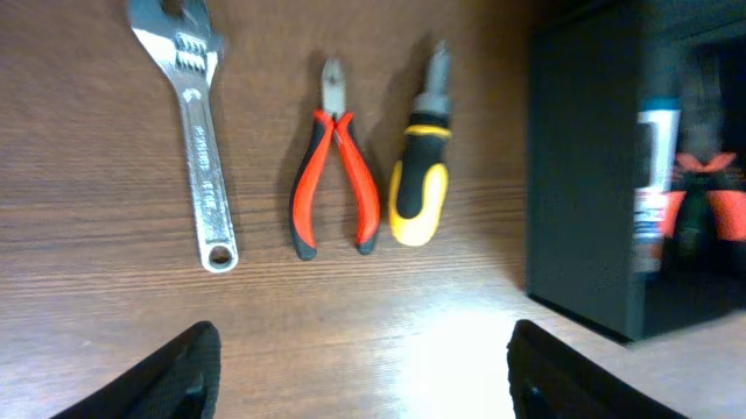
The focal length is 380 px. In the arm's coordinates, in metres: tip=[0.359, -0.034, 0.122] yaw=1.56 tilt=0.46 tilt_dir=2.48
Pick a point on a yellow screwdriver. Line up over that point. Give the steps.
Yellow screwdriver: at (421, 172)
Where the gripper would land: (309, 249)
Gap right in the picture ≈ 0.060 m
Gap up in the picture ≈ 0.044 m
Picture right, in the arm's axes = (cos(yaw), sin(yaw)) = (cos(1.56), sin(1.56)) = (0.011, 1.000)
Picture up, in the arm's axes = (-sin(yaw), cos(yaw)) = (-1.000, 0.011)
Move = gap right × picture right + gap up × picture up = 0.060 × (0.011, 1.000) + 0.044 × (-1.000, 0.011) = (-0.043, 0.060) m
Target = tip + move = (0.359, -0.034) + (-0.043, 0.060) = (0.316, 0.026) m
Length of the move = √((-0.043)² + 0.060²) = 0.074 m
Lined up to begin with (within 0.02 m)? 0.074 ≥ 0.02, so no
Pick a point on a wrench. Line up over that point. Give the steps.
Wrench: at (182, 42)
Where the gripper would land: (309, 249)
Gap right in the picture ≈ -0.061 m
Gap up in the picture ≈ 0.104 m
Picture right, in the arm's axes = (cos(yaw), sin(yaw)) = (cos(1.56), sin(1.56)) = (0.011, 1.000)
Picture up, in the arm's axes = (-sin(yaw), cos(yaw)) = (-1.000, 0.011)
Move = gap right × picture right + gap up × picture up = -0.061 × (0.011, 1.000) + 0.104 × (-1.000, 0.011) = (-0.105, -0.060) m
Target = tip + move = (0.359, -0.034) + (-0.105, -0.060) = (0.254, -0.094) m
Length of the move = √((-0.105)² + (-0.060)²) = 0.121 m
Lined up to begin with (within 0.02 m)? 0.121 ≥ 0.02, so no
